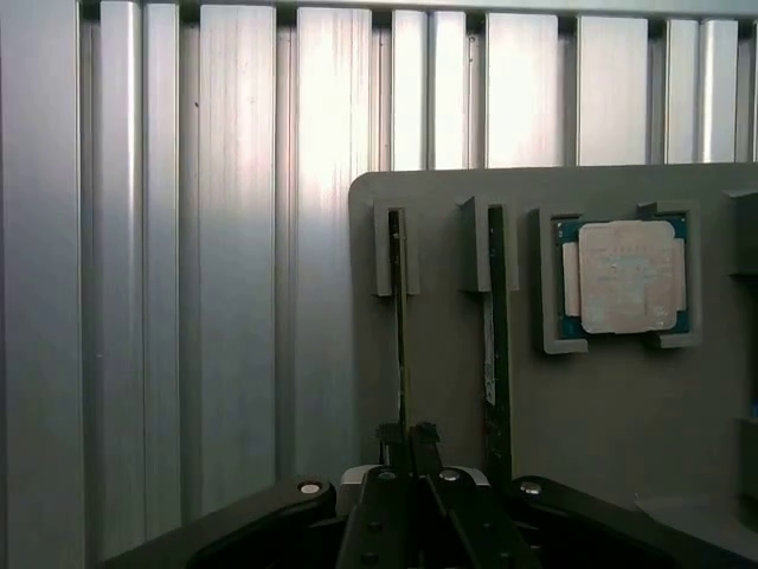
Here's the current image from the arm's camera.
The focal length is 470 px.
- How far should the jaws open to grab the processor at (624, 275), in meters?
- ~0.049 meters.
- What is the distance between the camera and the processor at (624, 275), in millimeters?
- ~179 millimeters.
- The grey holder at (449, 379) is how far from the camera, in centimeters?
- ~18.9 centimeters.
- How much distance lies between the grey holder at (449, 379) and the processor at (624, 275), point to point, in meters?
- ~0.079 meters.
